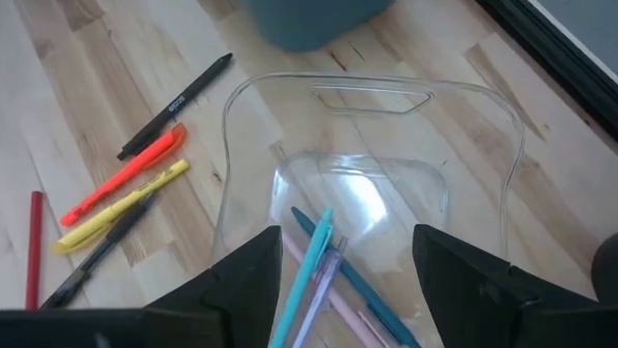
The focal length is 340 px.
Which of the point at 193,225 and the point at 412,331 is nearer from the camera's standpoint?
the point at 412,331

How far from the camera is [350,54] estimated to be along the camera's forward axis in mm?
324

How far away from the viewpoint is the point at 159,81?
0.34 metres

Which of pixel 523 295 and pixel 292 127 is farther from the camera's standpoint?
pixel 292 127

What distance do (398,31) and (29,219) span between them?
388 mm

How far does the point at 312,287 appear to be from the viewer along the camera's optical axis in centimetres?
26.2

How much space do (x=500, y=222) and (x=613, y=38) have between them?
0.20 m

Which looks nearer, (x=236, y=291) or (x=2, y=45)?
(x=236, y=291)

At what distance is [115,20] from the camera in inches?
14.34

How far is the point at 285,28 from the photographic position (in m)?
0.29

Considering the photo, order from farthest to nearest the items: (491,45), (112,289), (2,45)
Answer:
(2,45)
(491,45)
(112,289)

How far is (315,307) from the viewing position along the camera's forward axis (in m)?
0.26

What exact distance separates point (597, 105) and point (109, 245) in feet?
1.43

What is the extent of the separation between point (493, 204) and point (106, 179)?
34.2 centimetres

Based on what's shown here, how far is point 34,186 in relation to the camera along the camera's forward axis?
1.042 feet

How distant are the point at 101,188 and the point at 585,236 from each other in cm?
41.0

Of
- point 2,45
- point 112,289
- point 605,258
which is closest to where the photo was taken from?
point 605,258

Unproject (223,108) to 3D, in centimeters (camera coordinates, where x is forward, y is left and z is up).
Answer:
(32.1, 8.1, 6.2)

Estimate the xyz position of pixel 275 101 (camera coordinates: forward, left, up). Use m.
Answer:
(0.317, 0.031, 0.068)

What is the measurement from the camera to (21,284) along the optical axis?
292 mm

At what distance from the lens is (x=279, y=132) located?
1.010ft

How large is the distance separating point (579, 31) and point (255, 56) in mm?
304

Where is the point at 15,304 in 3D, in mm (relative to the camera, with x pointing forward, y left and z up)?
(287, 251, -111)
